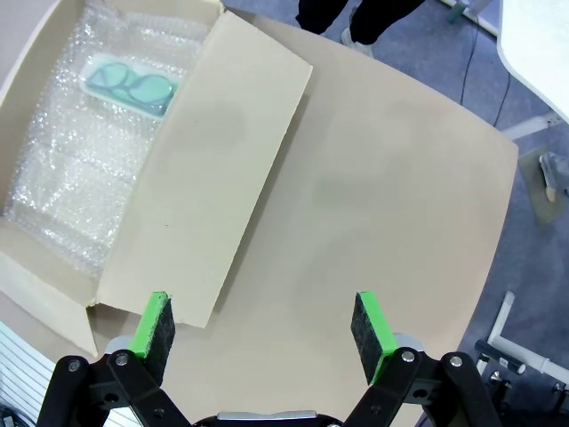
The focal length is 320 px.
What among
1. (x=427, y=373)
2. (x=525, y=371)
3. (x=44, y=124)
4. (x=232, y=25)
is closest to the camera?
(x=427, y=373)

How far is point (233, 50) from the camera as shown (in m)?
0.31

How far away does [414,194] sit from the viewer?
0.40m

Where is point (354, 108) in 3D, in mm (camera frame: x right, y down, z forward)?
(91, -145, 399)

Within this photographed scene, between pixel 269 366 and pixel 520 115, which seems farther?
pixel 520 115

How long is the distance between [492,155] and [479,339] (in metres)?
1.26

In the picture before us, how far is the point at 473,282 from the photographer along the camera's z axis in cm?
40.2

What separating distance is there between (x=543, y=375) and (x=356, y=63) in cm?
201.5

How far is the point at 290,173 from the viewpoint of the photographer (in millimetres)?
392

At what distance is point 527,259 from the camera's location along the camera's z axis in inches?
51.06

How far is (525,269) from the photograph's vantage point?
129.5cm

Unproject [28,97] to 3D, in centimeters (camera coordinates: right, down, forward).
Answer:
(-36.1, -17.2, 32.5)

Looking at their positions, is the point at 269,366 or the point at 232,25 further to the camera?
the point at 269,366

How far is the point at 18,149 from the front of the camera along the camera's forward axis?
345mm

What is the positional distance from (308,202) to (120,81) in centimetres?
29.3

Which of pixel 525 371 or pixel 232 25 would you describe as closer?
pixel 232 25

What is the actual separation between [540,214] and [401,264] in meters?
1.50

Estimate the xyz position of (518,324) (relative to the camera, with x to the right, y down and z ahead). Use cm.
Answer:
(120.5, 53.9, 128.6)

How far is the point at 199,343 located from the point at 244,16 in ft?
1.50

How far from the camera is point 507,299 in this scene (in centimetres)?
126.2

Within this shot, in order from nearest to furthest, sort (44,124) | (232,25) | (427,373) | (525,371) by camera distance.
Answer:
1. (427,373)
2. (232,25)
3. (44,124)
4. (525,371)

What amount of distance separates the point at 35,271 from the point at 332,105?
415mm

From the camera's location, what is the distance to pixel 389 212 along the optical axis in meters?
0.40
